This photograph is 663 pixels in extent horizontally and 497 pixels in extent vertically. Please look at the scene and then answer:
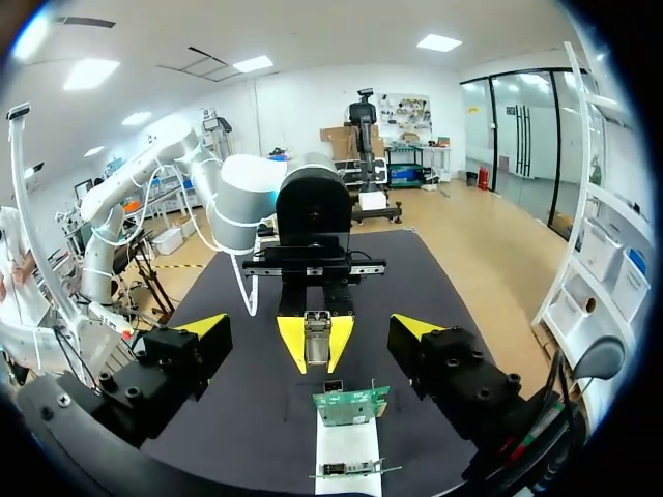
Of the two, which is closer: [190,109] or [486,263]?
[486,263]

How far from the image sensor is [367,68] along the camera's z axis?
2998mm

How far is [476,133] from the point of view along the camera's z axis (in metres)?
3.132

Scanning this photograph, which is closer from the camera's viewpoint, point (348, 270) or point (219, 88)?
point (348, 270)

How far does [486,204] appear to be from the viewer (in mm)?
2623

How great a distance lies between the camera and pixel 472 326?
31.4 centimetres

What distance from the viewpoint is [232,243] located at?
36.2cm

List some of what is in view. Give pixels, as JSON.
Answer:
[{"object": "module", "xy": [317, 335]}]

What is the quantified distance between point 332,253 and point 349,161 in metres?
3.406

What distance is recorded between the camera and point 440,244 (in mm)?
1913

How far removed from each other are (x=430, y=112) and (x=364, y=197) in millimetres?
2734

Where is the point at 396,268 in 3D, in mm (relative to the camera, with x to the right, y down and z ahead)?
(194, 67, 518)

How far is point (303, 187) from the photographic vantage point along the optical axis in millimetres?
183

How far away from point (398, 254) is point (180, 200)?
423.8 centimetres

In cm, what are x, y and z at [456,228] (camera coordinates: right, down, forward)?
(157.9, -15.6, 214.5)

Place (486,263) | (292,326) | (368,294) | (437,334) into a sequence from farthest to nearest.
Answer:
(486,263) > (368,294) > (292,326) > (437,334)

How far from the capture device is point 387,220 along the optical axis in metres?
2.566

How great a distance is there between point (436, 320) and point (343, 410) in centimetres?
27.5
